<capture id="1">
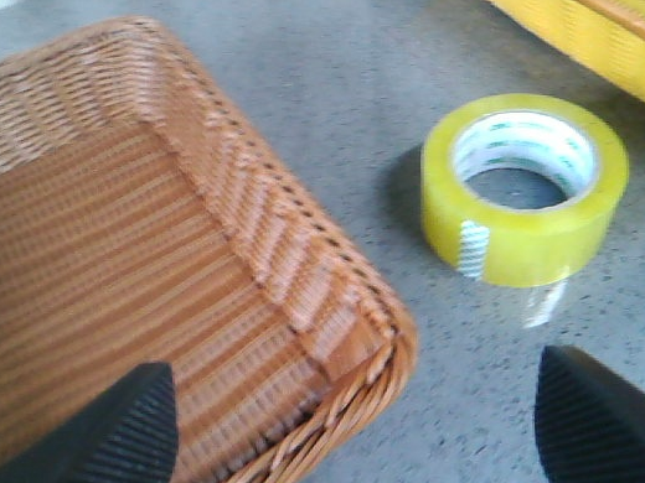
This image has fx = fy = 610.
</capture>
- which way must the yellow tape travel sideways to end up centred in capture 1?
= left
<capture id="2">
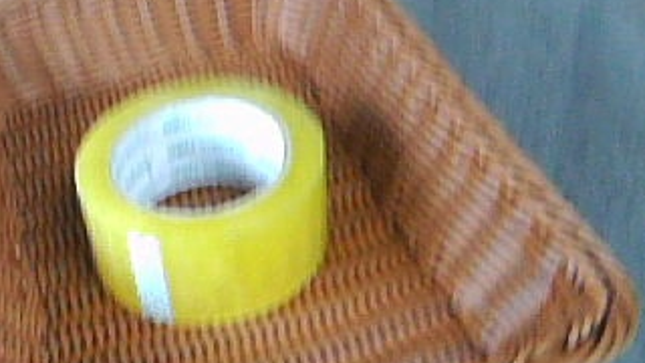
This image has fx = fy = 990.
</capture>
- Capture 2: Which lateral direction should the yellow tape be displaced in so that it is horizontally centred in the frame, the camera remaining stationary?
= right
